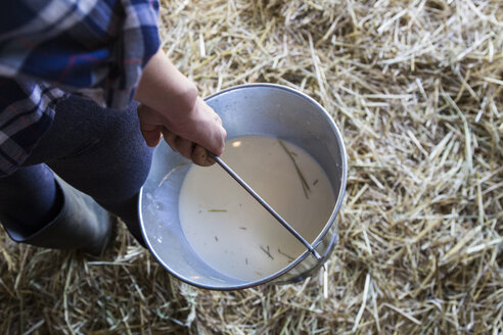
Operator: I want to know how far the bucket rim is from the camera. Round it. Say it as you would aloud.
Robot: Ninety-eight centimetres
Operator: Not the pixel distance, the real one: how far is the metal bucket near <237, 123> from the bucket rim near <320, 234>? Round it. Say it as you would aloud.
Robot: Twenty-nine centimetres
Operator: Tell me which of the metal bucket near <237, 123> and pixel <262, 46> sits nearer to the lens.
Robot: The metal bucket near <237, 123>
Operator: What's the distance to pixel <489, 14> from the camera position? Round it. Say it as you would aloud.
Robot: One hundred fifty-one centimetres
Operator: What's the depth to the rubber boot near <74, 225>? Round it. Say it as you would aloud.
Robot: One hundred twenty-three centimetres
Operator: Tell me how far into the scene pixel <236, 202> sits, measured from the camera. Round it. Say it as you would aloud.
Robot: One hundred eighteen centimetres
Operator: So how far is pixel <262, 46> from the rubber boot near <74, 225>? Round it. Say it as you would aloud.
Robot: Fifty-two centimetres
